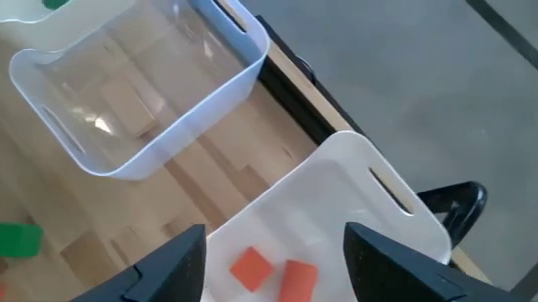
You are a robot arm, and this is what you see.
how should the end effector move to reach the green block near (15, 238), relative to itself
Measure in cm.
Estimate: 22.2 cm to the left, 9.7 cm down and 16.0 cm forward.
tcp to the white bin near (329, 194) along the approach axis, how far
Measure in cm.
21.8 cm ahead.
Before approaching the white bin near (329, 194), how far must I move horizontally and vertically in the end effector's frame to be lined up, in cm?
To line the gripper up with the white bin near (329, 194) in its own frame, it should move 7.5 cm to the right and 7.8 cm down.
